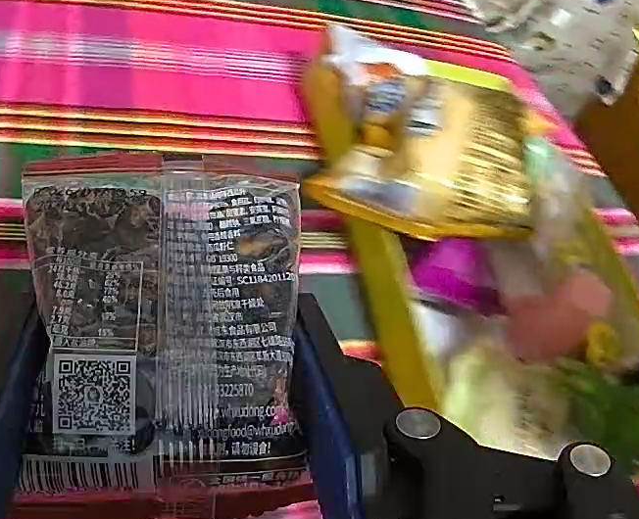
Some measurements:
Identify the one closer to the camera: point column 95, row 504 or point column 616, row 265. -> Point column 95, row 504, it seems.
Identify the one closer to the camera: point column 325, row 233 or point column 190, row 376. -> Point column 190, row 376, it seems.
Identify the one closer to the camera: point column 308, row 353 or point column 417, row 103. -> Point column 308, row 353, it seems.
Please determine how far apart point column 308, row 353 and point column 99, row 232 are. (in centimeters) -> 4.2 cm or so.
